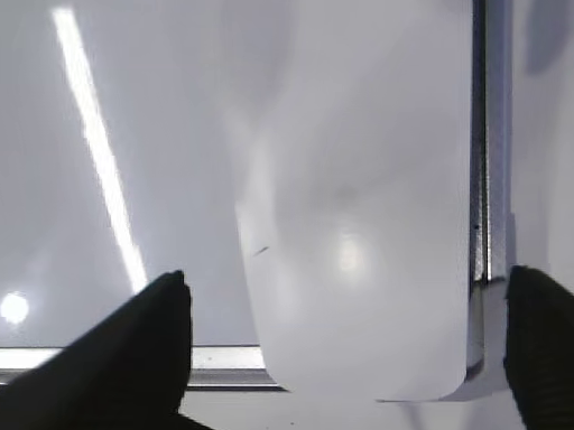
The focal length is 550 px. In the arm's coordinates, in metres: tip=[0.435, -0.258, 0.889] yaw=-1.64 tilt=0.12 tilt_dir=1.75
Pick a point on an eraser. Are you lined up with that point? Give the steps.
Eraser: pixel (350, 166)
Going straight down, the gripper lands at: (355, 246)
Offset right in the picture: about -0.003 m
Offset up in the picture: about 0.023 m
Picture right, in the arm's axes = (cos(yaw), sin(yaw)) = (cos(-1.64), sin(-1.64)) = (-0.069, -0.998)
Picture up, in the arm's axes = (-sin(yaw), cos(yaw)) = (0.998, -0.069)
Move = offset right * picture right + offset up * picture up = -0.003 * (-0.069, -0.998) + 0.023 * (0.998, -0.069) = (0.023, 0.001) m
Goal = tip + move = (0.435, -0.258) + (0.023, 0.001) = (0.458, -0.257) m
Length of the move = sqrt(0.023^2 + 0.001^2) = 0.023 m
Lined up (within 0.02 m)? 0.023 >= 0.02, so no
